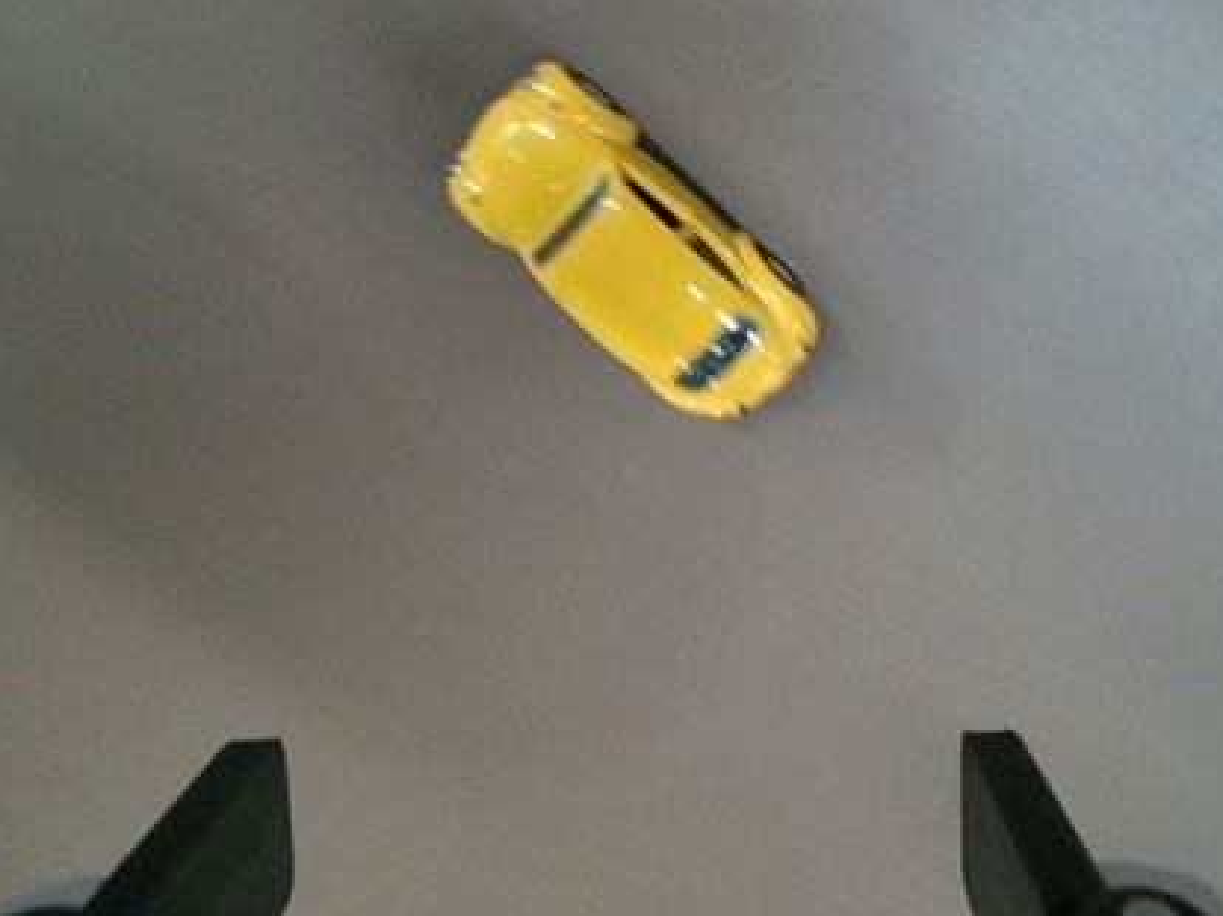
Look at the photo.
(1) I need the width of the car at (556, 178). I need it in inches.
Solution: Width-wise, the car at (556, 178) comes in at 1.8 in.
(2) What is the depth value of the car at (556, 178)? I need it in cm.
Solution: The camera sees the car at (556, 178) at a depth of 28.4 cm.
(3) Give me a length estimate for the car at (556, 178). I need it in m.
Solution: The physical length of the car at (556, 178) comes to roughly 0.102 m.
